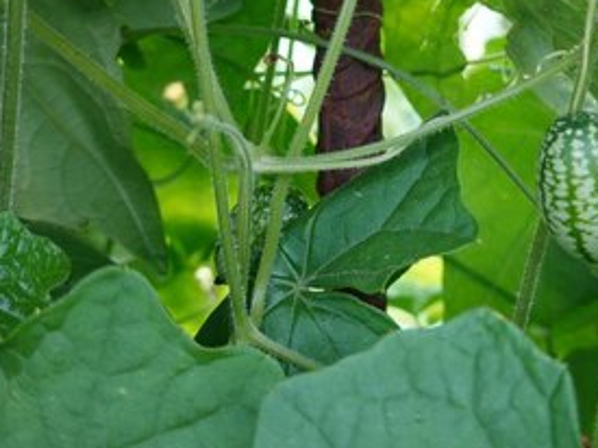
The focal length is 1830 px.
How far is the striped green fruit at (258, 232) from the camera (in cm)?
40.7
